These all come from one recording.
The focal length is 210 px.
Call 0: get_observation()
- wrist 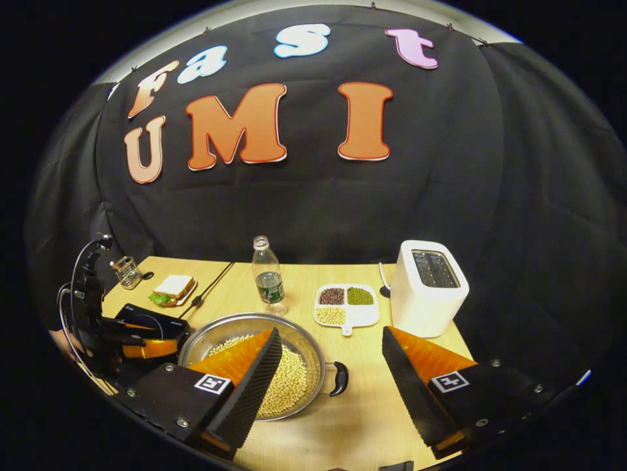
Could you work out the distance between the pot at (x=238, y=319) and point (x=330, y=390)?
229 mm.
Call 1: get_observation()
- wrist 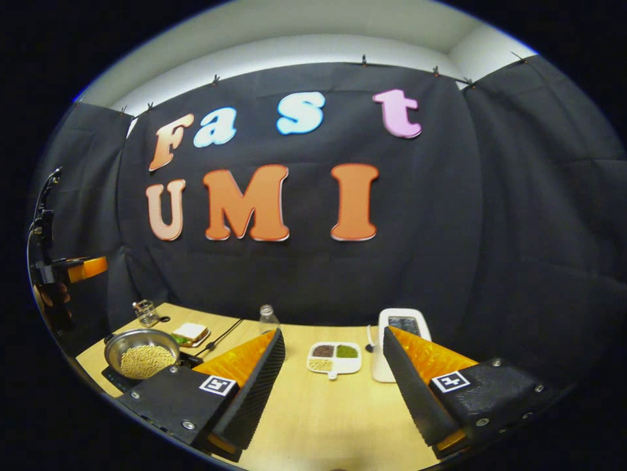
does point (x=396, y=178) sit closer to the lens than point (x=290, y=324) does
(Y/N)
Y.
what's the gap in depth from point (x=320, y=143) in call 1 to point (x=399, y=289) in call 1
95 mm.
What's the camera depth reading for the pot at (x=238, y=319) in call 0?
355 mm.
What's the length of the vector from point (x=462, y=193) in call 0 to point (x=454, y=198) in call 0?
37 mm.
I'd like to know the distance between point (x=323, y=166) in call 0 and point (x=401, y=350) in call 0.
538 mm.
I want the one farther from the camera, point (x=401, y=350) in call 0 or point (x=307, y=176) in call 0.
Point (x=307, y=176) in call 0.
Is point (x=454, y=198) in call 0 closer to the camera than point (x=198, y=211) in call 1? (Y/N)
Y.
